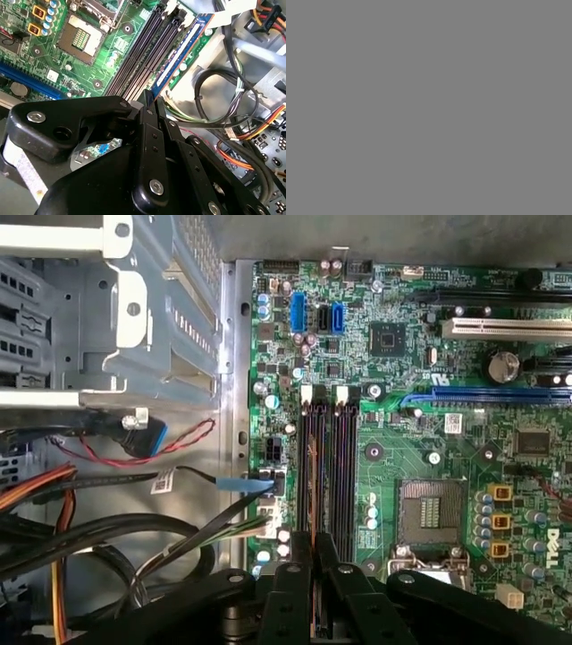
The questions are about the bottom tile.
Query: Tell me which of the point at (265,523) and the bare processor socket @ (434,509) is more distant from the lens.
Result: The bare processor socket @ (434,509)
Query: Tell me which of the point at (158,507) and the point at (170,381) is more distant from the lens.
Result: The point at (158,507)
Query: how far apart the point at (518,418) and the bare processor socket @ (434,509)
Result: ~82 mm
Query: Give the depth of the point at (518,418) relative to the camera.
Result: ~229 mm
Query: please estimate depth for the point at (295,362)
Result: ~222 mm
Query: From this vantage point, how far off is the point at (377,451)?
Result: ~227 mm
